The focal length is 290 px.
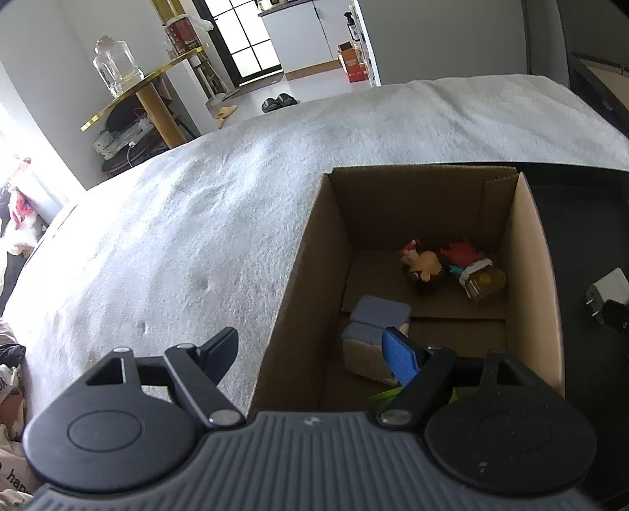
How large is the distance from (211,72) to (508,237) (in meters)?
3.185

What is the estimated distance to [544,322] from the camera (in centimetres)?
11.3

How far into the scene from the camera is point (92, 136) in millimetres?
1154

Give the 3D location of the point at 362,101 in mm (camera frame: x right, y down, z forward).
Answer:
(106, -315, 511)

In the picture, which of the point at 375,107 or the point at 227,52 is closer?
the point at 375,107

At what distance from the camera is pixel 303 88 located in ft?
6.461

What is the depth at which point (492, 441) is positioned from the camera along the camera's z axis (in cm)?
4.4

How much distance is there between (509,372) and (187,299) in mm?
303

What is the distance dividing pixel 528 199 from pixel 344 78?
7.170 ft

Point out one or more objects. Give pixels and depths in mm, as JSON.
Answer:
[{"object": "small doll", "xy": [425, 267], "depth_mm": 196}, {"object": "white blanket", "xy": [197, 220], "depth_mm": 407}, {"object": "grey-blue block", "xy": [377, 315], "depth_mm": 177}, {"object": "cardboard box", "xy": [315, 256], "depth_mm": 181}, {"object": "gold table", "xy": [130, 87], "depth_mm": 591}]

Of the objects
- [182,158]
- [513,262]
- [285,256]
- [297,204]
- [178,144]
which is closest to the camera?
[513,262]

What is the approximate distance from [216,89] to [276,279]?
10.052ft

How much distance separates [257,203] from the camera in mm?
382

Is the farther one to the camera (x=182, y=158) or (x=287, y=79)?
(x=287, y=79)

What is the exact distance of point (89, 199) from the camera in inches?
30.56

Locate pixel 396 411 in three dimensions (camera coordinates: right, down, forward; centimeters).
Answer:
(2.1, 3.6, 6.1)

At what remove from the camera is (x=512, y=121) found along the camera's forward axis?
0.338 meters

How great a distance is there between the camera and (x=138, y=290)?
350 mm
